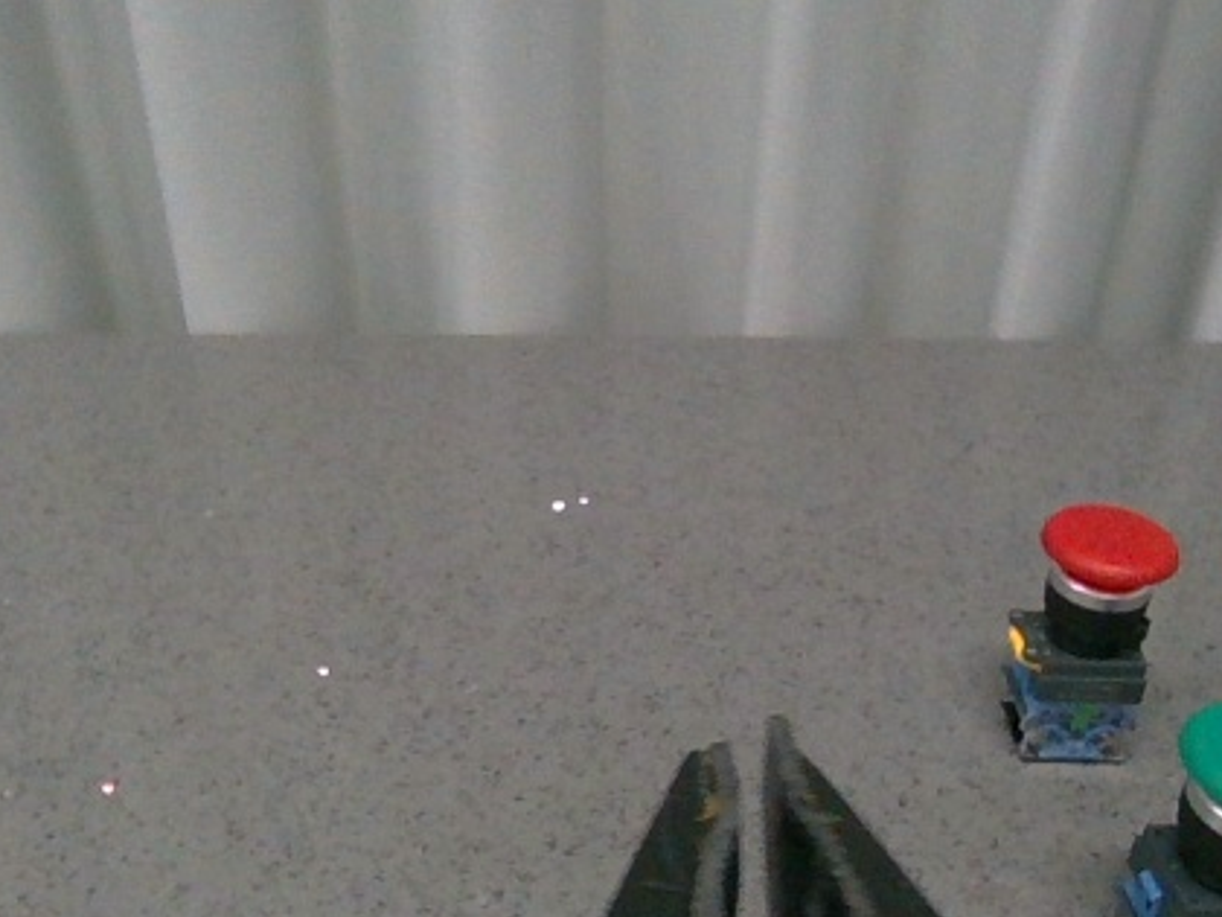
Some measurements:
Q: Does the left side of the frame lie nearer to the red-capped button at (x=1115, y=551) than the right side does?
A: no
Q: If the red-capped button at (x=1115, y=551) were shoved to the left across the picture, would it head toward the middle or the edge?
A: the middle
